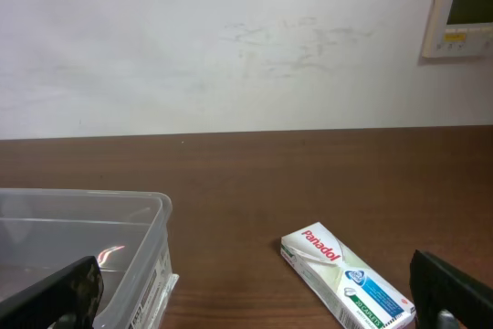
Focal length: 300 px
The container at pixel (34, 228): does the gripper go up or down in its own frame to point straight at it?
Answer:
down
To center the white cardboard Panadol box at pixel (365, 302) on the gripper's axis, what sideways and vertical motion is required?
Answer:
right: 0.097 m and down: 0.129 m
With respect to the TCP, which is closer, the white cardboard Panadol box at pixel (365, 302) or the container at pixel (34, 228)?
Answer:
white cardboard Panadol box
